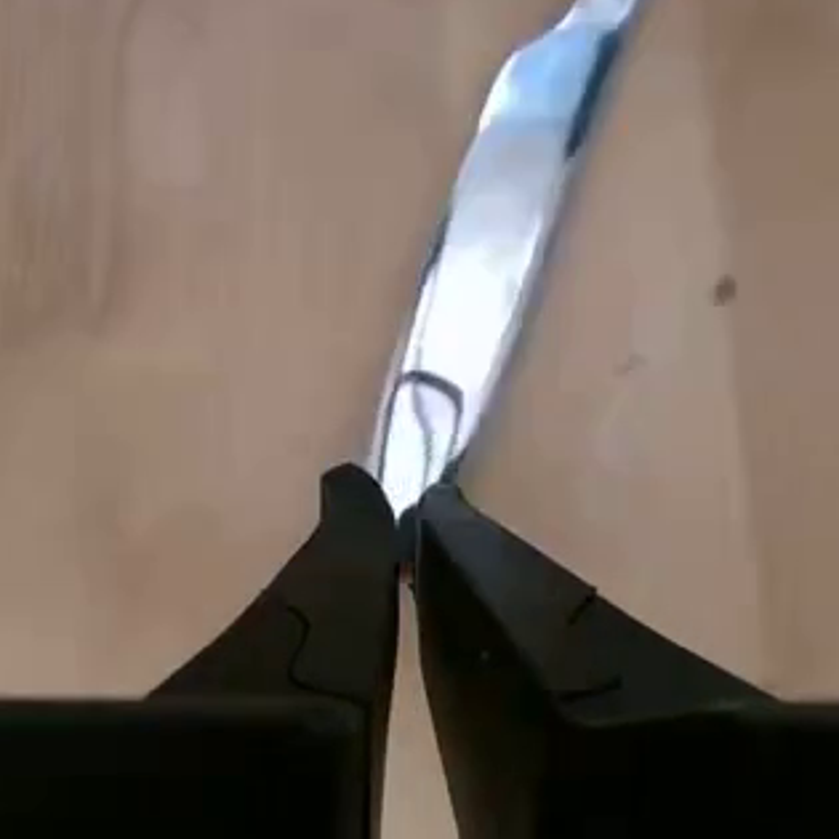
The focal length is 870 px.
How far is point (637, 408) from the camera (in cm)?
15.4
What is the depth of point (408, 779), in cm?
15.2
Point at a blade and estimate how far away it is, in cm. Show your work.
Pixel: (539, 107)
Edges: (463, 169), (560, 205)
Size in the image = √((560 - 463)² + (205 - 169)²) = 103 px
True size ≈ 1.9 cm
Distance = focal length · true size / size in the image = 870 · 1.9 / 103 = 16.0 cm
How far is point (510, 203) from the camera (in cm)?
15.8
